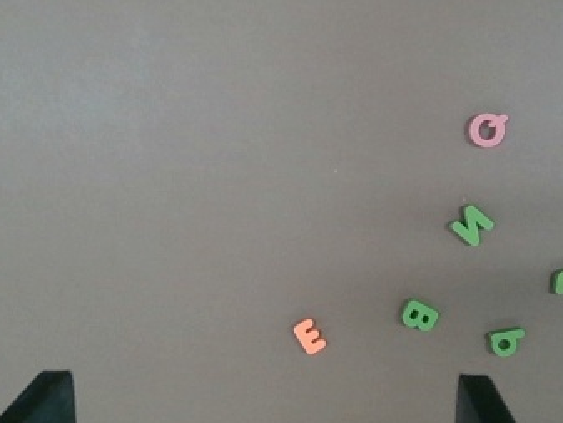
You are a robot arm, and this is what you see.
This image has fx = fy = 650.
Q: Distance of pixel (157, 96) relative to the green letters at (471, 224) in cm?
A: ~32.5 centimetres
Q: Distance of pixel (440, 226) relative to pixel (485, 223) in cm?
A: ~4.3 centimetres
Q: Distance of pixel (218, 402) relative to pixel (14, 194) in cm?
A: ~28.2 centimetres
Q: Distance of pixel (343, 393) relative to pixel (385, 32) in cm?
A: ~35.3 centimetres
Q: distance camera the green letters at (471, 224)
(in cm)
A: ~61.8 centimetres
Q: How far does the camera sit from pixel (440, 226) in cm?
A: ~62.5 centimetres
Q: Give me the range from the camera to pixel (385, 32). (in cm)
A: ~60.7 centimetres
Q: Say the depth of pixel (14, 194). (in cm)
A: ~63.3 centimetres
